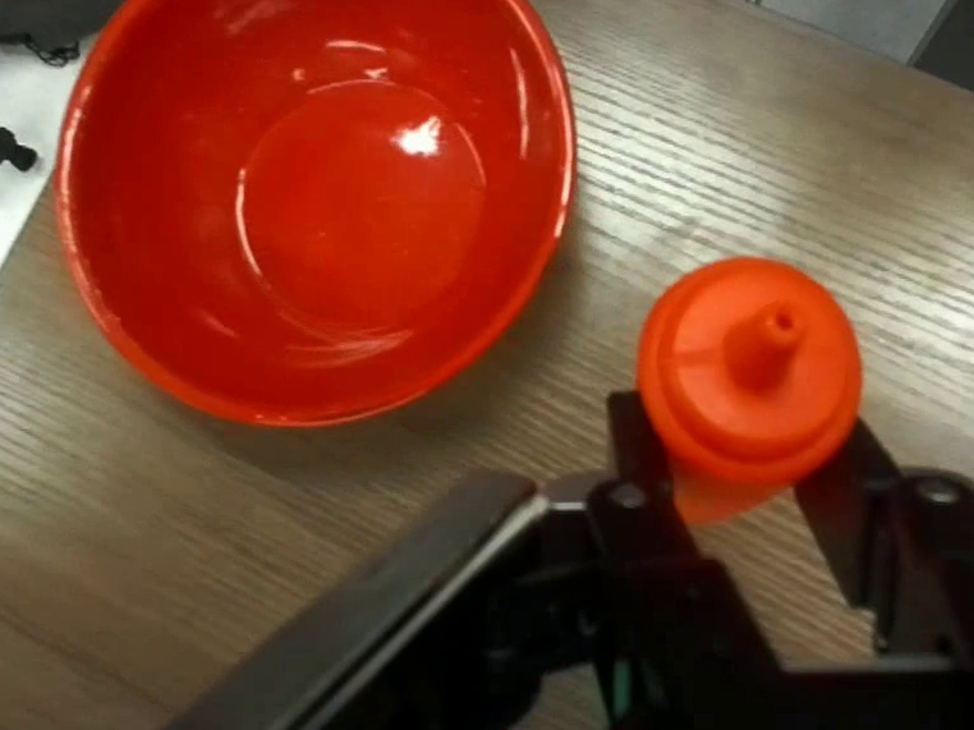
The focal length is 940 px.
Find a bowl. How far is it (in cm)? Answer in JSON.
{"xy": [318, 146], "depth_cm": 33.7}
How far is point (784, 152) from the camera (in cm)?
33.4
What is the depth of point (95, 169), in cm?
29.7
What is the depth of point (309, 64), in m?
0.33
